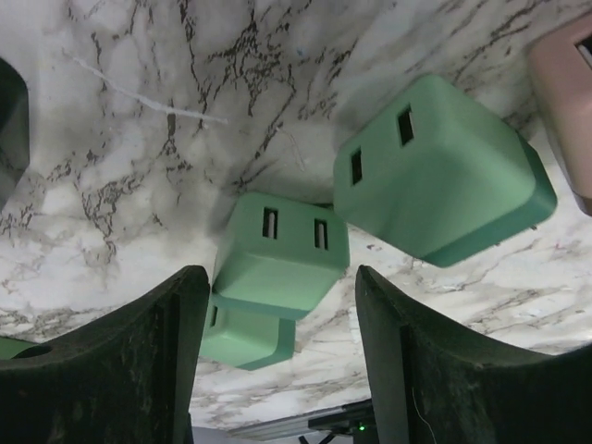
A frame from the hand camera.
Suppose a leash fixed at the camera lets a toy go as far as the teal plug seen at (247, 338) at most. Could the toy get to the green socket strip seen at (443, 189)?
Answer:
yes
Nudge the green socket strip a little rightward in the picture: are the teal plug and the green socket strip then closer together or further apart?
Answer:
further apart
Told to pick the object farther right in the photo, which should the robot choose: the green socket strip or the teal plug?
Answer:
the green socket strip
